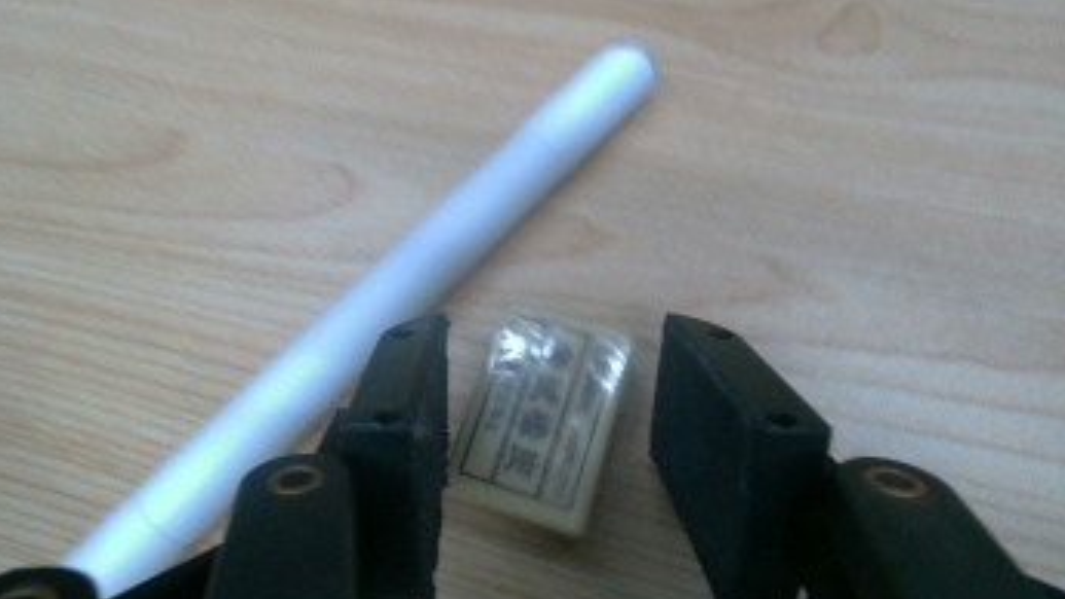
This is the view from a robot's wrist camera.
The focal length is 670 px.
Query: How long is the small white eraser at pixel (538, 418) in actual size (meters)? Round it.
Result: Somewhere around 0.03 m.
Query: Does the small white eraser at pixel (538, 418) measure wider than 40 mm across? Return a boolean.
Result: False
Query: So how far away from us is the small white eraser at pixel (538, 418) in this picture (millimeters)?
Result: It's roughly 102 mm from the lens.
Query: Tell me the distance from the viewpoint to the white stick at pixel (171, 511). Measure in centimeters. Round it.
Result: That's 11 cm.
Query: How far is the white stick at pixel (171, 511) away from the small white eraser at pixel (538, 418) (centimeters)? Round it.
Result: Roughly 6 cm in a straight line.
